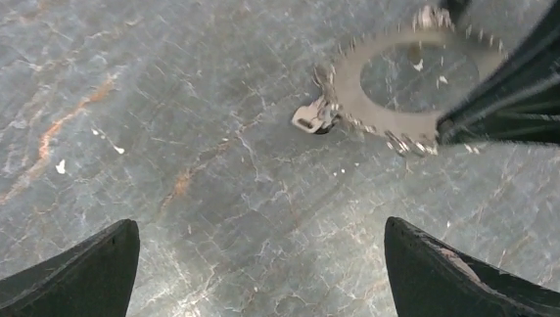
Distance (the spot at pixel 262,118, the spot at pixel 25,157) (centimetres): 19.1
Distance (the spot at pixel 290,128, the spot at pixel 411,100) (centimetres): 11.1
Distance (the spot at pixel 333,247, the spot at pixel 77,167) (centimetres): 21.6
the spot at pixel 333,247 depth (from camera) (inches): 13.8
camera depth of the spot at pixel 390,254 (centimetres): 14.2
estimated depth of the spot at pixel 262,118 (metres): 0.356
